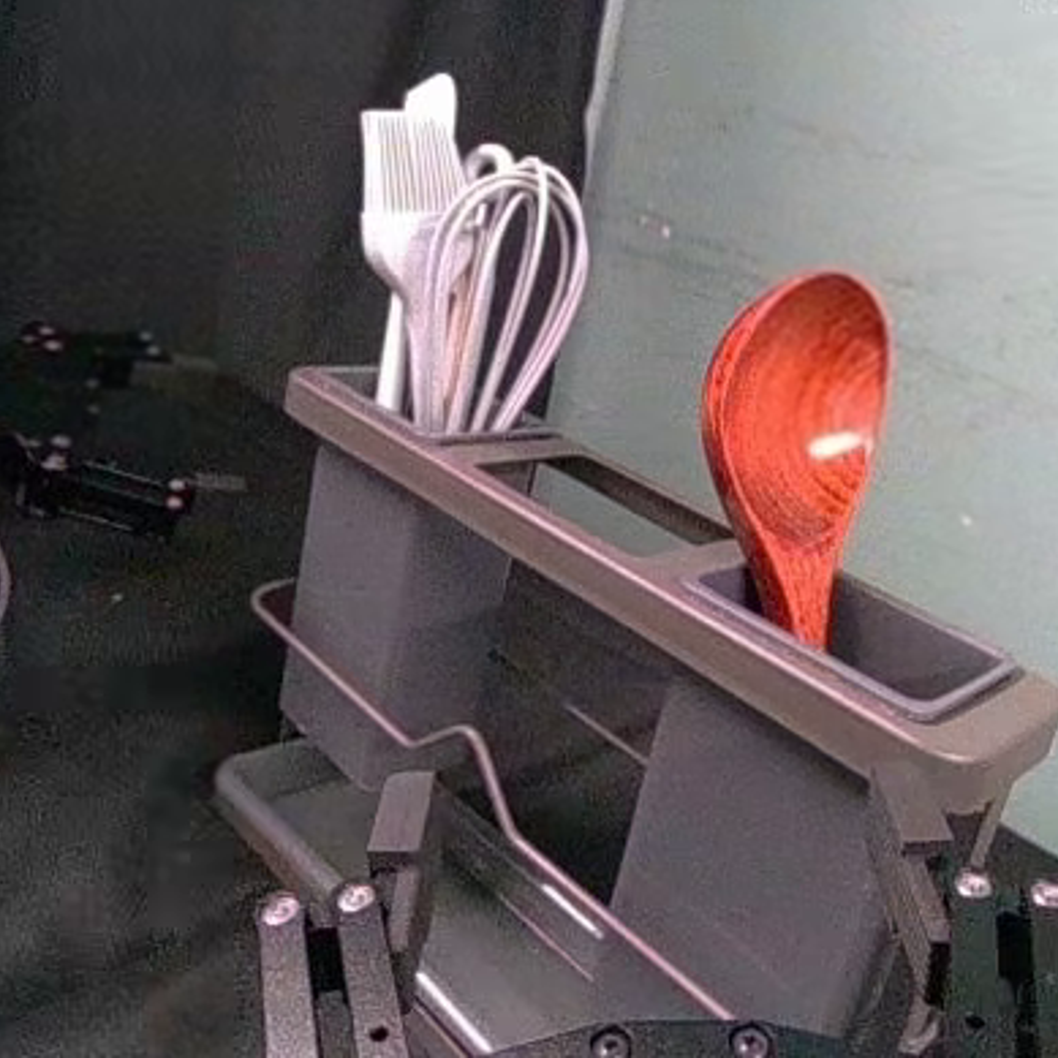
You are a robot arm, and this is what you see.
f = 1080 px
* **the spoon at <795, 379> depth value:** 26cm
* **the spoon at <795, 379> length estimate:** 7cm
